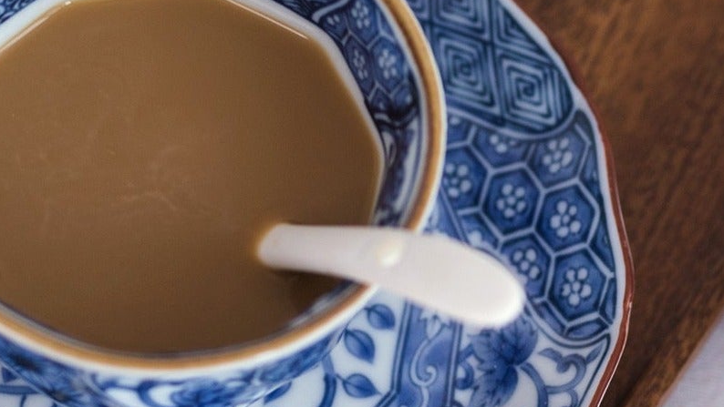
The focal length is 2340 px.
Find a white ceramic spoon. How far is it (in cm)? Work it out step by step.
Position in the image: (403, 269)
Edges: (261, 238), (526, 298)
Apparent size = √((526 - 261)² + (298 - 238)²) = 272 px
True size ≈ 3.7 cm
Distance = focal length · true size / apparent size = 2340 · 3.7 / 272 = 31.8 cm
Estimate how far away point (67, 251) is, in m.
0.348
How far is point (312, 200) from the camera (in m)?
0.357
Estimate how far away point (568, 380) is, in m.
0.368
